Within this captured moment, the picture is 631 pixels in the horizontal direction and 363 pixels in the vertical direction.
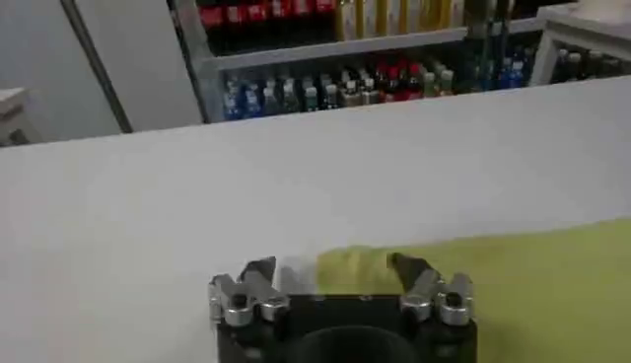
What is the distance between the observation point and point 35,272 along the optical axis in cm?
26.3

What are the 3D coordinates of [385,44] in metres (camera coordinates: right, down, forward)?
(0.231, -0.470, 1.081)

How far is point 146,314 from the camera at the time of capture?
0.727ft

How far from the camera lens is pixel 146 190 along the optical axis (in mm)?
347

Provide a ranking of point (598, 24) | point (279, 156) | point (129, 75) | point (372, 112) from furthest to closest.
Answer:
point (129, 75) > point (598, 24) > point (372, 112) > point (279, 156)

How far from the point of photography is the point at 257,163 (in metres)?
0.37

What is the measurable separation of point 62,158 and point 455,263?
0.49m

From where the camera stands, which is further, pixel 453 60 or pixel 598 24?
pixel 453 60

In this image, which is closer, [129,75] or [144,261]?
[144,261]

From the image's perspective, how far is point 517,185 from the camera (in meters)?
0.29

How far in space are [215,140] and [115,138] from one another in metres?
0.16

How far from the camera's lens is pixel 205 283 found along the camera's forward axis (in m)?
0.24

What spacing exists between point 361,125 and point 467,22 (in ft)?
3.05

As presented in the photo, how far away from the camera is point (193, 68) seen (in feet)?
3.32

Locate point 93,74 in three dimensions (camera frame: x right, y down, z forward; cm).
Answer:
(-113.3, -56.4, 163.6)

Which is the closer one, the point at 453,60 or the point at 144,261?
the point at 144,261

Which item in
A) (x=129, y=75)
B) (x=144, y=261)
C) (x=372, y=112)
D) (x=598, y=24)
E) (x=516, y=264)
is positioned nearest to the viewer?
(x=516, y=264)

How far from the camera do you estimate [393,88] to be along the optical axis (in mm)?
1176

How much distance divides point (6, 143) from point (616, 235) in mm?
1023

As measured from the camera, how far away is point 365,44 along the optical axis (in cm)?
106.7

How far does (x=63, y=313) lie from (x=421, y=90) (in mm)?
1204

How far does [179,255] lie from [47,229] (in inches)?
6.11

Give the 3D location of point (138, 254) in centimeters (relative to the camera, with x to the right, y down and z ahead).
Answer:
(-14.9, 5.7, 27.0)
